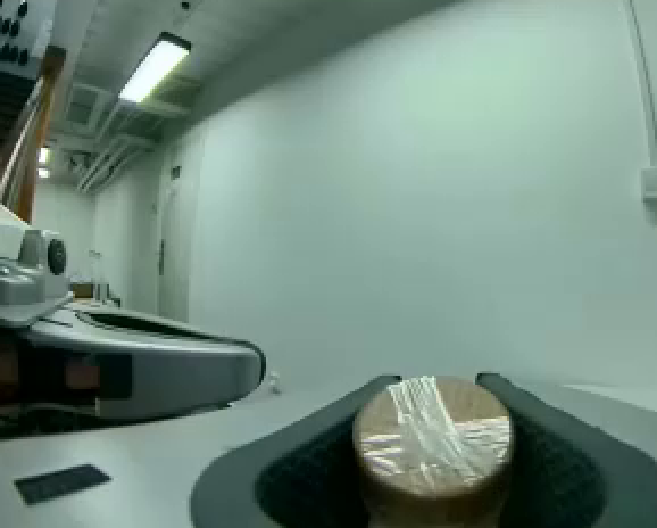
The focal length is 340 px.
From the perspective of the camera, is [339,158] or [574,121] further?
[339,158]

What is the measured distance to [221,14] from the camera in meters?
2.10

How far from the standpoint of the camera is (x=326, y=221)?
1686 millimetres

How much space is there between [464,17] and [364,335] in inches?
55.28

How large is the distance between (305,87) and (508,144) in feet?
4.28

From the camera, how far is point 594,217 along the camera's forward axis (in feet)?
2.54

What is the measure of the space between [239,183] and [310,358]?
1291 millimetres

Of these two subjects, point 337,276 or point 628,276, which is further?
point 337,276

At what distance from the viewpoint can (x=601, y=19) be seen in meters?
0.69

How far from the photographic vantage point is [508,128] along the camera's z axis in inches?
38.29

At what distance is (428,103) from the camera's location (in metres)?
1.22

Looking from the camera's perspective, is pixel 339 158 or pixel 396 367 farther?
pixel 339 158

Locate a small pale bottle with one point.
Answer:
(435,515)

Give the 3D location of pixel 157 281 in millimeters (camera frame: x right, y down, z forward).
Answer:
(-1909, 214, 3937)

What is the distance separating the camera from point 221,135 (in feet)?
8.90

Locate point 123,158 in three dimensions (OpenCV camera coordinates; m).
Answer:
(-3.234, -1.504, 5.153)

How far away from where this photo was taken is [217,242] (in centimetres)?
266.4

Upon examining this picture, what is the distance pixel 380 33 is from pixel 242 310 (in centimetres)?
184.7
